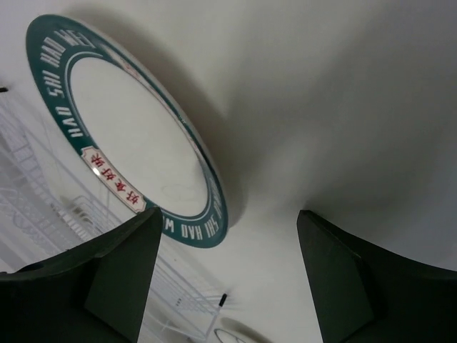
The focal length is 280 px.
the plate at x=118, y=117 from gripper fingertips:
11.0 cm
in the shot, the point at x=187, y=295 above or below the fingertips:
below
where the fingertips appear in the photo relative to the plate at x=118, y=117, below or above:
below
